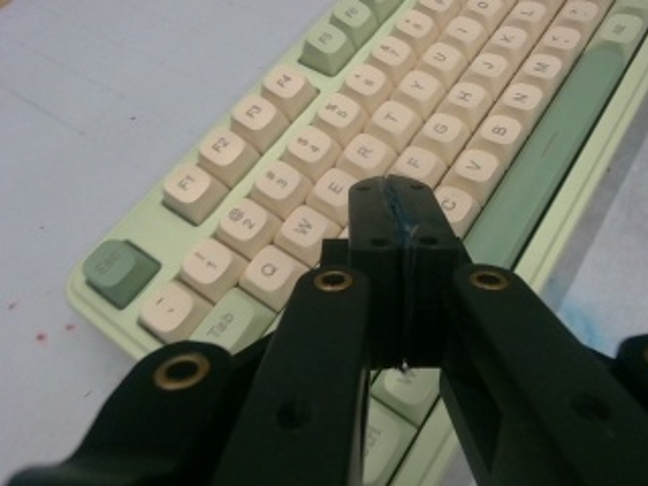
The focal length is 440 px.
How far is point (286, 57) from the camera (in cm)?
19.5
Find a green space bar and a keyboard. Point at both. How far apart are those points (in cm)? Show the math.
Green space bar: at (507, 221), depth ≈ 14.7 cm
Keyboard: at (474, 96), depth ≈ 17.1 cm
Offset in the image plane ≈ 5.0 cm
Depth offset = 17.1 − 14.7 = 2.4 cm
Straight-line distance = √(offset in the image plane² + depth offset²) = √(5.0² + 2.4²) = 5.5 cm
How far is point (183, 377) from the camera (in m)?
0.063
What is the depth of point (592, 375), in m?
0.057
